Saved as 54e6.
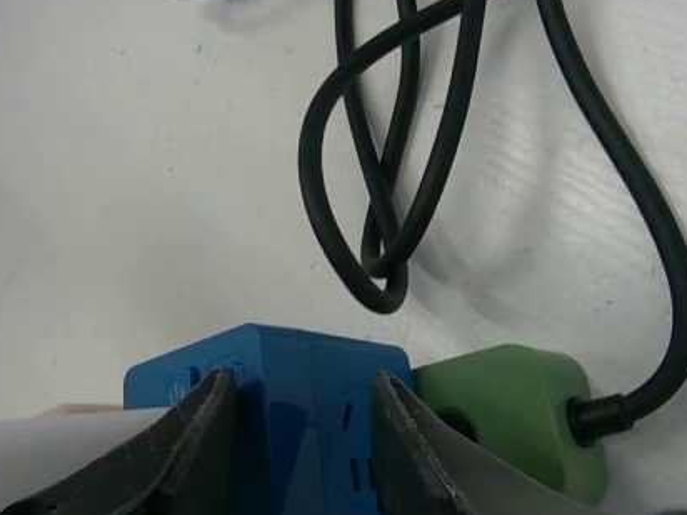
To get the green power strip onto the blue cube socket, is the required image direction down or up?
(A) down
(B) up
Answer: (A)
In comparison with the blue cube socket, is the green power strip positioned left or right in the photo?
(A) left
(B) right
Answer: (B)
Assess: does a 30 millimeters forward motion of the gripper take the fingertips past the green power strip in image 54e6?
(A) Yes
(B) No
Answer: (A)
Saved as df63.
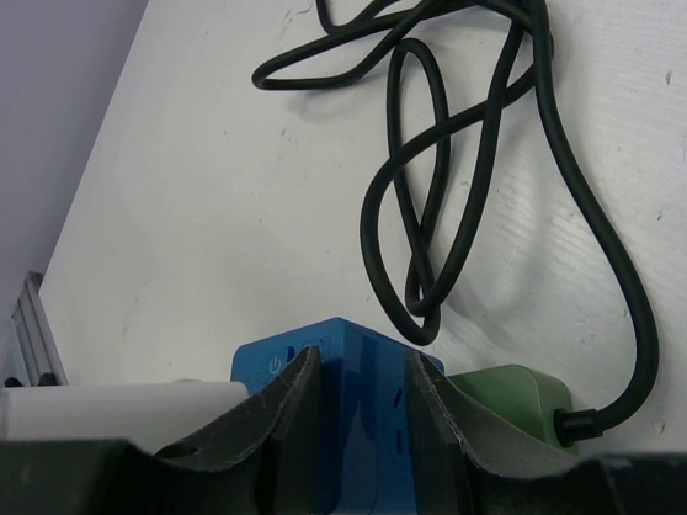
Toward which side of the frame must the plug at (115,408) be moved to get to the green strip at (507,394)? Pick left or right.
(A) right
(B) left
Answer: (A)
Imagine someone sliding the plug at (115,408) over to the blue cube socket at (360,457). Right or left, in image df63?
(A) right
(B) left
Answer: (A)
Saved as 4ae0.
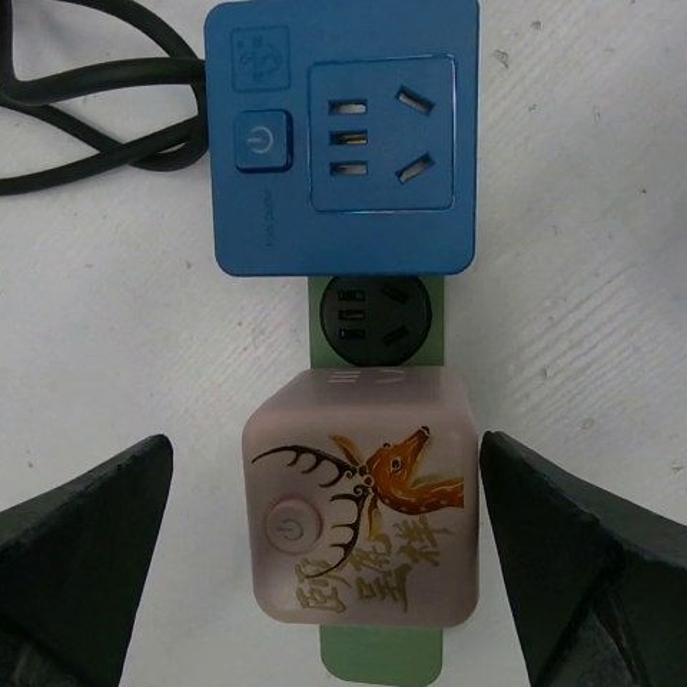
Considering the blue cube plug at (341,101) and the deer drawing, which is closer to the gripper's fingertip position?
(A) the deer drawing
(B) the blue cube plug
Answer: (A)
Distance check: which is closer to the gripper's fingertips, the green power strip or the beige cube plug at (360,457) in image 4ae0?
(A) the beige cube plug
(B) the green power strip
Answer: (A)
